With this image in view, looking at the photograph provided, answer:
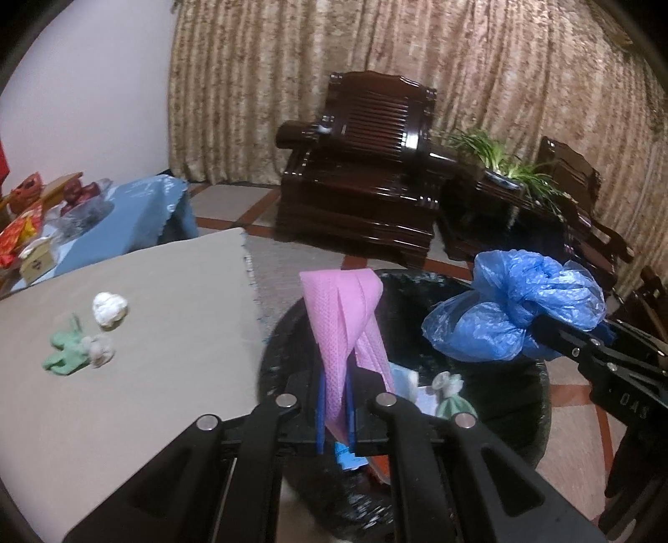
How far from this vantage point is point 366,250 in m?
1.359

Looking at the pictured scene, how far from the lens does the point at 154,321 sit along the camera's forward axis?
28.6cm

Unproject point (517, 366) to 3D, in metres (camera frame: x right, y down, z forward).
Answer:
(0.237, 0.106, 0.255)

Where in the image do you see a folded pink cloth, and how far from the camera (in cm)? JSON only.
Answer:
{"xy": [346, 330], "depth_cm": 11.3}

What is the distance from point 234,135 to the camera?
175.9 cm

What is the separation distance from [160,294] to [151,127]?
2276 millimetres

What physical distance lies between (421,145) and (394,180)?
0.372m

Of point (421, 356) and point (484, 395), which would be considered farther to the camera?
point (421, 356)

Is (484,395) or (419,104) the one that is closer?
(484,395)

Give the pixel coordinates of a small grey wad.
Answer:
(100, 351)

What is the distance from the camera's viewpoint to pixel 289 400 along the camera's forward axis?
7.6 centimetres

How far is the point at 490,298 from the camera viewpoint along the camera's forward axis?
0.149m

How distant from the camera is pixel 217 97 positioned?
5.043 feet

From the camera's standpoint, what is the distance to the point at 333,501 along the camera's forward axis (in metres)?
0.131

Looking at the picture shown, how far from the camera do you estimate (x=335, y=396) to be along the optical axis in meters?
0.093

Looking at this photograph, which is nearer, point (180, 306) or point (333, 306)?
point (333, 306)

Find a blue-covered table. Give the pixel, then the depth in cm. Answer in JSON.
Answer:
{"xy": [125, 225], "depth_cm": 47.6}

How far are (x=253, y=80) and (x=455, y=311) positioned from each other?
2183 mm

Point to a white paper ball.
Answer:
(110,308)

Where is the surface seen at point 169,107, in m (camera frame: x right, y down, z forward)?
(-1.527, -1.638, 1.578)

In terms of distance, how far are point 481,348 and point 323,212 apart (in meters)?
1.138

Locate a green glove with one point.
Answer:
[64,356]

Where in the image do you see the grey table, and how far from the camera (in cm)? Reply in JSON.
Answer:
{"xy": [146, 397], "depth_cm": 20.8}
